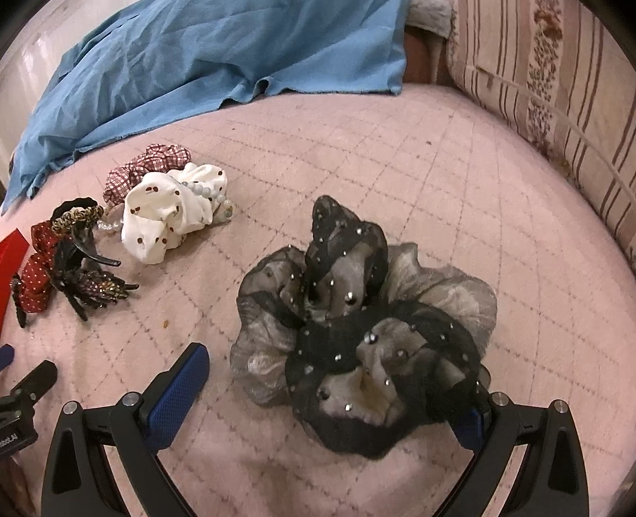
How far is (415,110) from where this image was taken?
278 mm

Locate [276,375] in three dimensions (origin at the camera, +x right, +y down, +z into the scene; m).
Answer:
(-0.015, 0.043, 0.085)

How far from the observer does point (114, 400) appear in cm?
8.9

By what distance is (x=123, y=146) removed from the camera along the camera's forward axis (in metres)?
0.283

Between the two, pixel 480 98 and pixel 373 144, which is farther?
pixel 480 98

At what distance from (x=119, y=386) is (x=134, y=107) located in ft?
1.557

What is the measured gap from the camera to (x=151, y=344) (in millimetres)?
111

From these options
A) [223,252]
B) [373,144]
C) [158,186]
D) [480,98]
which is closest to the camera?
[158,186]

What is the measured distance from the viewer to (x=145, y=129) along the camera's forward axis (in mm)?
303

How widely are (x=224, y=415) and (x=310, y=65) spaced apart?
47.2cm

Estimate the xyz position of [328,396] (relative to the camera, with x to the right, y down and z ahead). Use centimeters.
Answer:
(0.3, 4.0, 6.6)

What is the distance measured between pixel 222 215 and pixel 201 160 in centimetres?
10.4

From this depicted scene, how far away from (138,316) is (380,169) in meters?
0.203

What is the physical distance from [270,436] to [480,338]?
0.300ft

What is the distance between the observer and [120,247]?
0.517ft

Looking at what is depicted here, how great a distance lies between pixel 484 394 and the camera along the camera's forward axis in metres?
0.062

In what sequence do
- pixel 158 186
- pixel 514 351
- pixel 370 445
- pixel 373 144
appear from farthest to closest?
pixel 373 144, pixel 158 186, pixel 514 351, pixel 370 445

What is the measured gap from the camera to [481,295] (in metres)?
0.080

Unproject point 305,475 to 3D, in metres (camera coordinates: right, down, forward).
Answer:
(-0.005, 0.087, 0.074)

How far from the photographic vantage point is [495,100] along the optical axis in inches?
11.81

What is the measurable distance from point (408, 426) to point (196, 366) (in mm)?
84

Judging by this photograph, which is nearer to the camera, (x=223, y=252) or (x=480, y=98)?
(x=223, y=252)

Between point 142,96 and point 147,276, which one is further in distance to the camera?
point 142,96
